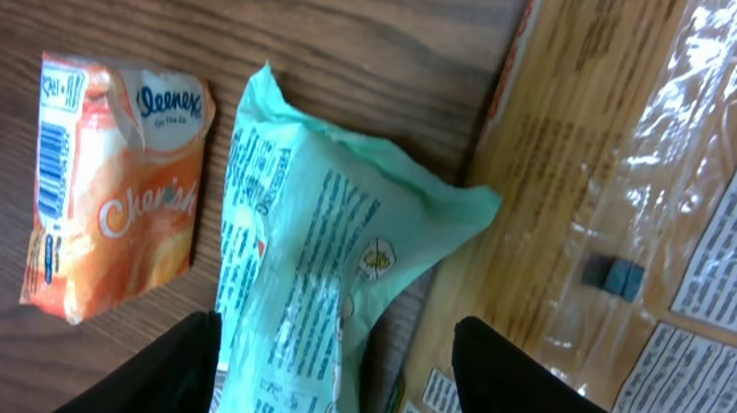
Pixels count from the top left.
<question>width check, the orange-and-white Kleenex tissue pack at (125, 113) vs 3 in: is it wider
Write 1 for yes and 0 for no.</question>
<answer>0</answer>
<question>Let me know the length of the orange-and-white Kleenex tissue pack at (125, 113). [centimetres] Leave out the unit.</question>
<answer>7.3</answer>
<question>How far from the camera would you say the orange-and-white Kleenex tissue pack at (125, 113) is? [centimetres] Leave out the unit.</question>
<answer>11.8</answer>
